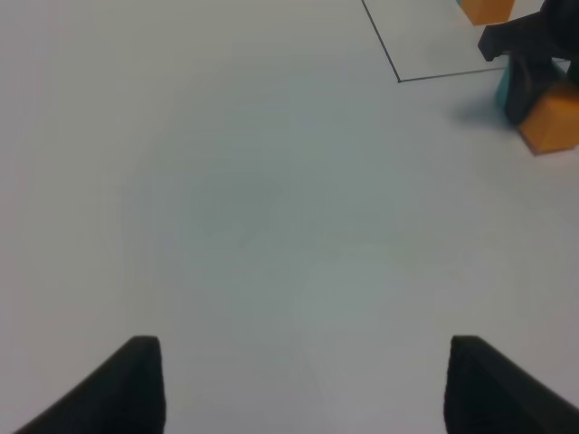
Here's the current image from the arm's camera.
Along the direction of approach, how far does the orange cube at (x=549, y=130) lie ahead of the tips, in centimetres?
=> Around 34.9 cm
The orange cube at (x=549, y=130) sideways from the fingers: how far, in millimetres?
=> Right 211 mm
